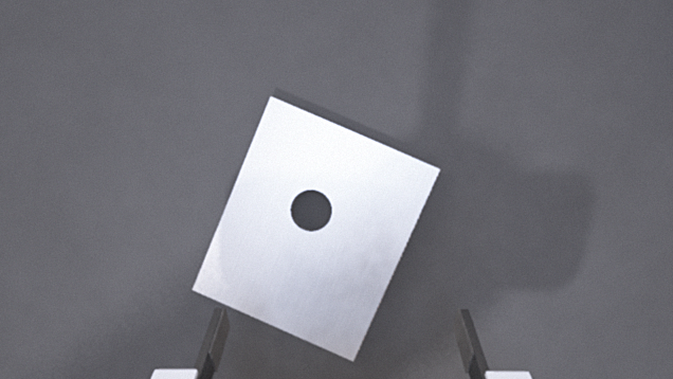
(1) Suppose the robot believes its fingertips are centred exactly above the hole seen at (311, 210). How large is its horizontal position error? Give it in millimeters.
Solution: about 42 millimetres
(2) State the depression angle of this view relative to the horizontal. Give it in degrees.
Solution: about 86 deg
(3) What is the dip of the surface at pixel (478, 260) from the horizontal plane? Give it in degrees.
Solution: about 0 deg
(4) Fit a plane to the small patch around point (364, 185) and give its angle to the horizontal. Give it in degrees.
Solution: about 0 deg
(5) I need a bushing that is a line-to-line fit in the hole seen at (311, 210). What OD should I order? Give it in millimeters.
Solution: about 20 millimetres
